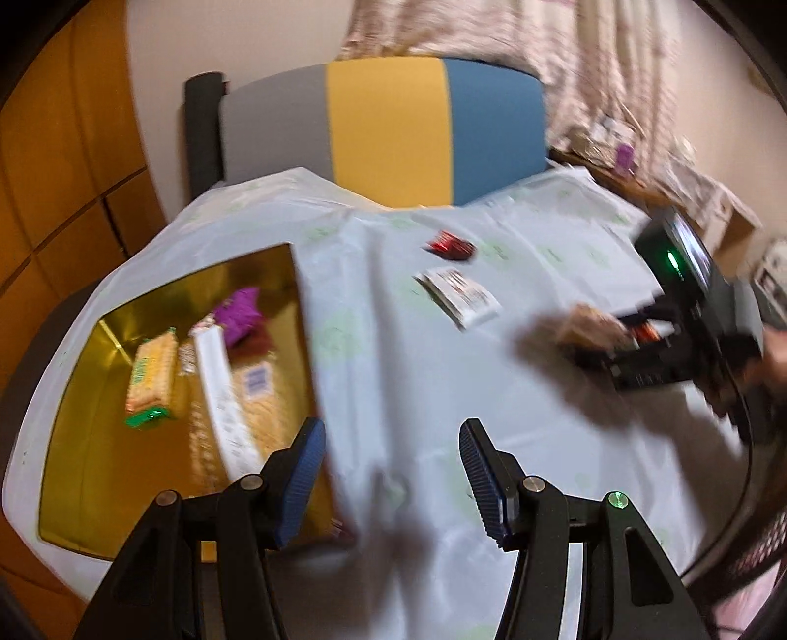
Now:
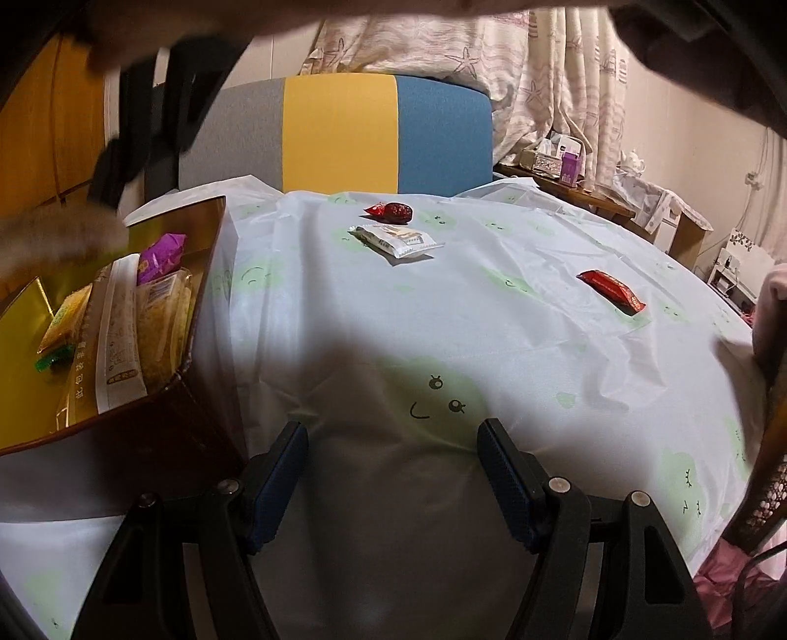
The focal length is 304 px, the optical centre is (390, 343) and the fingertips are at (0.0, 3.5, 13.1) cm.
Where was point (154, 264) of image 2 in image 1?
[234, 328]
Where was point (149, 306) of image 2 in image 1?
[252, 400]
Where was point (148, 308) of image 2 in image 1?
[251, 402]
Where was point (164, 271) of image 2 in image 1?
[246, 337]
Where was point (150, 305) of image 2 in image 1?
[253, 400]
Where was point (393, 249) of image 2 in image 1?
[460, 315]
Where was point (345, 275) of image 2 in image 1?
[419, 349]
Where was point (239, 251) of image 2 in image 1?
[312, 302]
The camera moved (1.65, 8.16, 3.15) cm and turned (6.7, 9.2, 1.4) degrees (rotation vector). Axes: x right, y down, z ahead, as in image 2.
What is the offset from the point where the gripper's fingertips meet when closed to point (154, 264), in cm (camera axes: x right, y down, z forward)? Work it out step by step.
In image 1: (234, 328)
Lens distortion: too large to triangulate
Depth by eye ≈ 18.1 cm
Right of the camera ≈ -18.7 cm
Down from the camera ≈ -6.3 cm
From the fingertips = (right, down, depth) - fingertips = (-18.7, -6.3, 18.1) - (0.0, 3.5, 13.1) = (-18.7, -9.8, 5.0) cm
Between the fingers? no
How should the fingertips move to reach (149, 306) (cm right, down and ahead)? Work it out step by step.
In image 1: (252, 400)
Lens distortion: too large to triangulate
Depth by eye ≈ 12.7 cm
Right of the camera ≈ -13.2 cm
Down from the camera ≈ -2.1 cm
From the fingertips = (right, down, depth) - fingertips = (-13.2, -2.1, 12.7) - (0.0, 3.5, 13.1) = (-13.2, -5.6, -0.4) cm
Between the fingers? no
